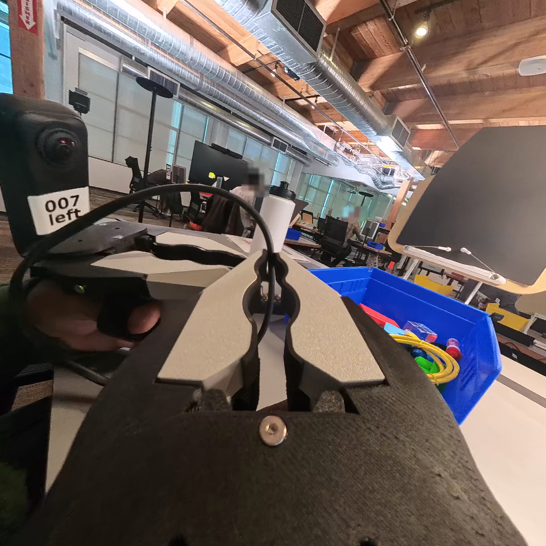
Do you think pixel (539,241) or the black board at (487,201) is closer to the camera? Use a full sentence. -> Between pixel (539,241) and the black board at (487,201), the lens is nearest to pixel (539,241).
Do you think the white bottle at (274,218) or pixel (227,220) is closer to the camera? Use a full sentence. -> Between the white bottle at (274,218) and pixel (227,220), the lens is nearest to the white bottle at (274,218).
Do you think pixel (324,243) or pixel (529,543) is closer to the camera? Use a full sentence. -> Between pixel (324,243) and pixel (529,543), the lens is nearest to pixel (529,543).
